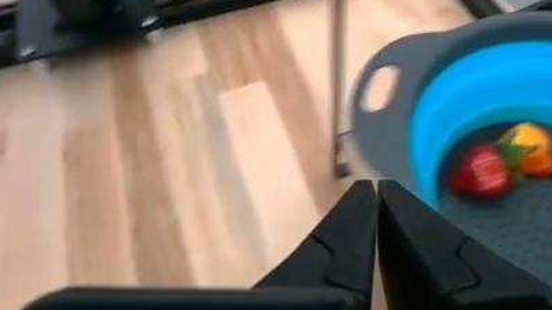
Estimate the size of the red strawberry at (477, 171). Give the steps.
Real size ≈ 3.0 cm
Endpoints: (454, 171), (507, 171)
Apparent size = 507 − 454 = 53 px
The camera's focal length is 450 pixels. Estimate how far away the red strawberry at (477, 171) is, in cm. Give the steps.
Depth = focal length × real size / apparent size = 450 × 3.0 / 53 = 25.5 cm
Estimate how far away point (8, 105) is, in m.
0.40
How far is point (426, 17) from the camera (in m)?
0.47
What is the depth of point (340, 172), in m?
0.35
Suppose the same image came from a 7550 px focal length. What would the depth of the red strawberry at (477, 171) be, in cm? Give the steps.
Depth = focal length × real size / apparent size = 7550 × 3.0 / 53 = 427.4 cm
